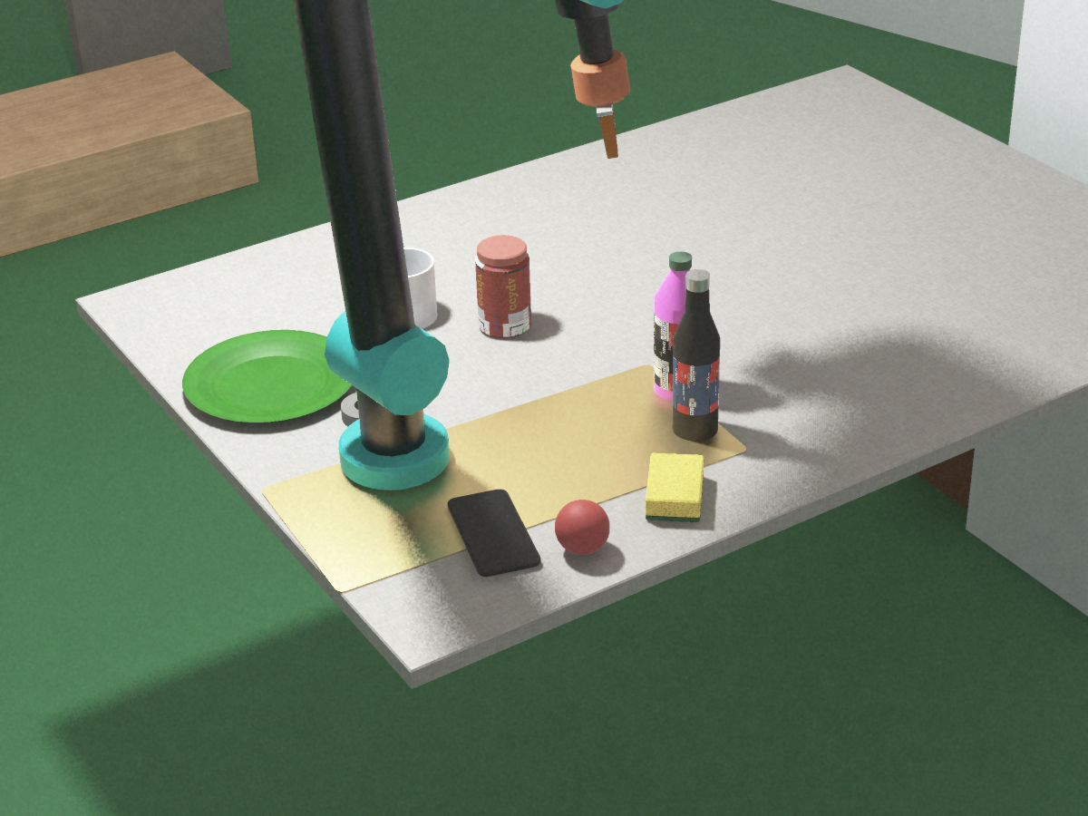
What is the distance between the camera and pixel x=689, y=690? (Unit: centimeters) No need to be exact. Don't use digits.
Three hundred fifty-three centimetres
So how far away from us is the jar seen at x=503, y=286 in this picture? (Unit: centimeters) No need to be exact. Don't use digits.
Two hundred seventy-six centimetres
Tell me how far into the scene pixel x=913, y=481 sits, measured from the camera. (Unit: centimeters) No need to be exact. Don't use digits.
Four hundred four centimetres
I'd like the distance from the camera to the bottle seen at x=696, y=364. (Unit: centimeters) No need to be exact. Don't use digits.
Two hundred fifty-two centimetres
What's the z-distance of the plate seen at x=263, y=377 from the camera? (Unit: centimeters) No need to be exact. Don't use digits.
Two hundred seventy-four centimetres
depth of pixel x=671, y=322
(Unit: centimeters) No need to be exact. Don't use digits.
Two hundred sixty centimetres
